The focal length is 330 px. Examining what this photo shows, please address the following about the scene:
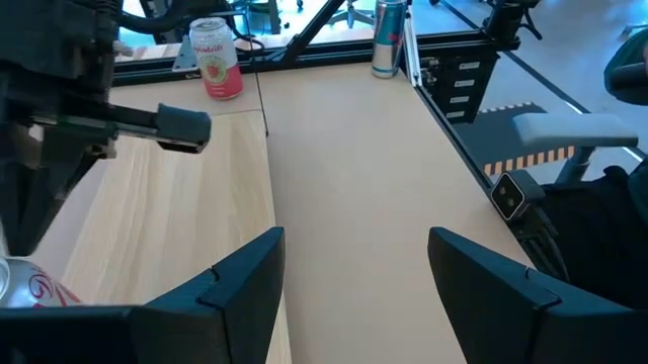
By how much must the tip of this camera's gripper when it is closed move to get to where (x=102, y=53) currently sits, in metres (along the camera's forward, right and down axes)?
(0.055, -0.124, -0.086)

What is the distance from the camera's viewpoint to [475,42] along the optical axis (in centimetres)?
71.3

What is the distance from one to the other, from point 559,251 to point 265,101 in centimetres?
48.6

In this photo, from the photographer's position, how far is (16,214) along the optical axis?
0.604ft

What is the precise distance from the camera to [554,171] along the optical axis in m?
1.828

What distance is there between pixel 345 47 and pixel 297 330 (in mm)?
589

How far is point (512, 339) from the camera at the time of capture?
0.066 meters

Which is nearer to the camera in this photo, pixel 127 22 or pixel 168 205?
pixel 127 22

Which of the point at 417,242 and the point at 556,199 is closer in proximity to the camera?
the point at 417,242

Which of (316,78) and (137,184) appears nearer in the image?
(137,184)

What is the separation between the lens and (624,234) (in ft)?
1.592

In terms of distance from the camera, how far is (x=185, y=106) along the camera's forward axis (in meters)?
0.566

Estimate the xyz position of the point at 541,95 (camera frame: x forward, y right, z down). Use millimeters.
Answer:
(2493, 1644, -685)

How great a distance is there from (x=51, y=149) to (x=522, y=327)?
0.233 meters

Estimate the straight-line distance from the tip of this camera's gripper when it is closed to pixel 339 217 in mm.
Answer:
295

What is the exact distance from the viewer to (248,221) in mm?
336

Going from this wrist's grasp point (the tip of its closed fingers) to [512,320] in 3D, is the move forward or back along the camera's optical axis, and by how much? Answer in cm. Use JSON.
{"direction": "back", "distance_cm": 4.4}

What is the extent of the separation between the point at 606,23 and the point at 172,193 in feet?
14.698

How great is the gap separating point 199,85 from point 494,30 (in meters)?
0.633

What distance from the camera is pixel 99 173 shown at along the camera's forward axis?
464 millimetres

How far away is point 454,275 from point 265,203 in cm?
28.2

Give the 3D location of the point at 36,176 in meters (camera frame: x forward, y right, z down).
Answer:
(0.185, -0.166, -0.005)

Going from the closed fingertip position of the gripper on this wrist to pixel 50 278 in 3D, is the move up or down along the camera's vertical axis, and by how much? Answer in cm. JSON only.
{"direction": "down", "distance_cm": 3.6}

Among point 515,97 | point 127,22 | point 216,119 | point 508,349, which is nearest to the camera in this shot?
point 508,349

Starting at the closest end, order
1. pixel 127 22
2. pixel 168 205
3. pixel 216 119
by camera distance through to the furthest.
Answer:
pixel 127 22, pixel 168 205, pixel 216 119

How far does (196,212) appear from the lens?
346 mm

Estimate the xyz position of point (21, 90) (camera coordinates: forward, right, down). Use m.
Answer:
(0.162, -0.152, -0.047)
